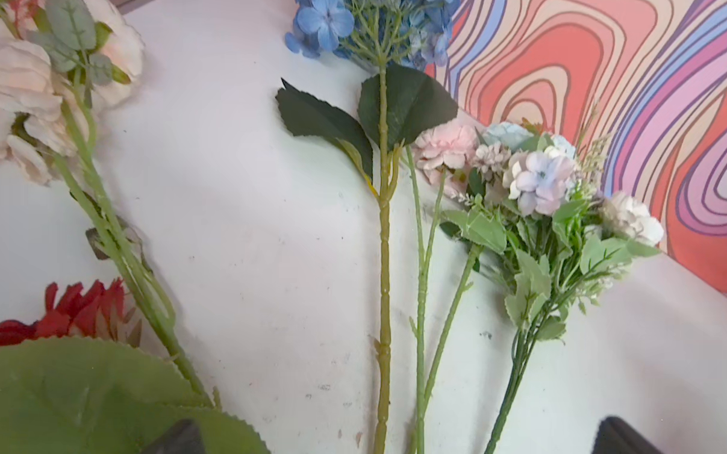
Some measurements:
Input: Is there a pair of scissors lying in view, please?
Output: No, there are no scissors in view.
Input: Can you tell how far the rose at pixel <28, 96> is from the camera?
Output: 8.9 inches.
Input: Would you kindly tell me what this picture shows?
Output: Several stems of artificial-looking flowers in blue, pale pink, red and mixed pastel colours lie on a white surface, with a colourful swirl-patterned sheet in the upper right.
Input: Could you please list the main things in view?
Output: Artificial-looking flowers, green leaves, stems, a white surface, a swirly patterned sheet
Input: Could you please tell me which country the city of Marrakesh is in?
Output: Marrakesh is in Morocco.
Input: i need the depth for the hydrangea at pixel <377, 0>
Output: 16.0 inches.
